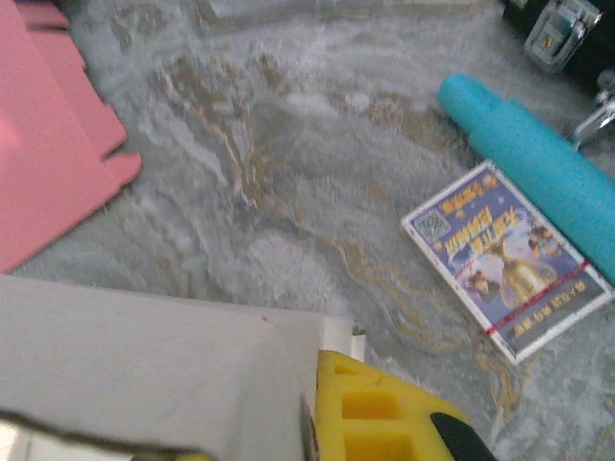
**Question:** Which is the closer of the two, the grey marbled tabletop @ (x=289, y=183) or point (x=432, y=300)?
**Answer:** Closer: point (x=432, y=300)

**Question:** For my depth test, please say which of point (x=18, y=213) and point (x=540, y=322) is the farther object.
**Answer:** Looks like point (x=18, y=213).

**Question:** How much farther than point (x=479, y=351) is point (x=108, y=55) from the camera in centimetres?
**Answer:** 10.1 cm more distance.

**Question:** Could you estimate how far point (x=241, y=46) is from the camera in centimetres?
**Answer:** Estimated at 27.5 cm.

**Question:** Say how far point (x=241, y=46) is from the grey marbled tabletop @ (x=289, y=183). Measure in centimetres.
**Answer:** Best guess: 11.8 cm.

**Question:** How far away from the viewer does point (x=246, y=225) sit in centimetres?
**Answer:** Looks like 23.8 cm.

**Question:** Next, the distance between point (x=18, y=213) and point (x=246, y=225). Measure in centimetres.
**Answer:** 16.8 cm or so.

